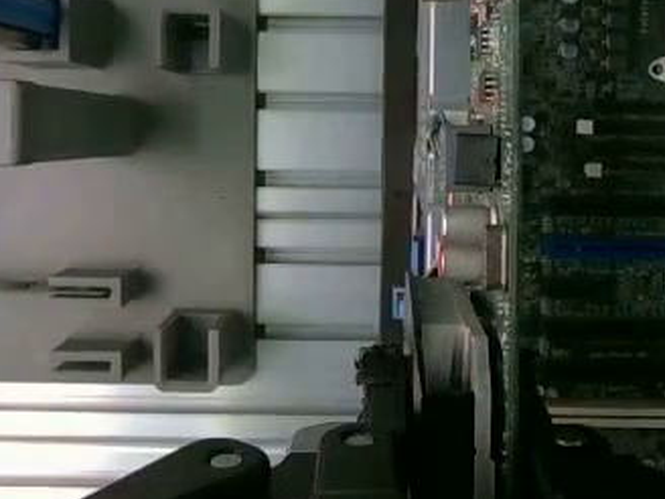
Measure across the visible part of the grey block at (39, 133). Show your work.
Real size ≈ 2.6 cm
Edges: (39, 86), (39, 161)
Size in the image = 161 - 86 = 75 px
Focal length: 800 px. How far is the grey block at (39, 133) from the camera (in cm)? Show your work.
Distance from the camera = focal length * real size / size in the image = 800 * 2.6 / 75 = 27.7 cm
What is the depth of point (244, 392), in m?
0.415
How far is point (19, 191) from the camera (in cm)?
40.4
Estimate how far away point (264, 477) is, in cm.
10.1
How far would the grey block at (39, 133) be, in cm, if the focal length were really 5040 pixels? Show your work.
Distance from the camera = focal length * real size / size in the image = 5040 * 2.6 / 75 = 174.7 cm
